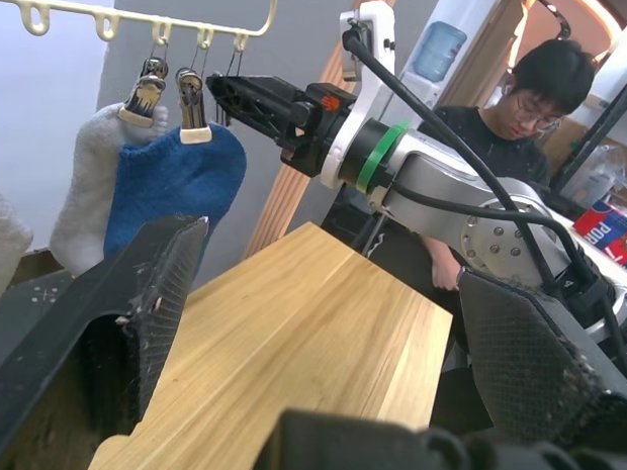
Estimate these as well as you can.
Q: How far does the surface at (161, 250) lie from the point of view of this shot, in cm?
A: 7
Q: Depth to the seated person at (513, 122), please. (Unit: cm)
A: 93
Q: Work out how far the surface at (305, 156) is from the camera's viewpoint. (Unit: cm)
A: 28
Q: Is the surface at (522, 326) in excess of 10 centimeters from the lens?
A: Nope
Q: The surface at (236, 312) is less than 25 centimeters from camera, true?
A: Nope
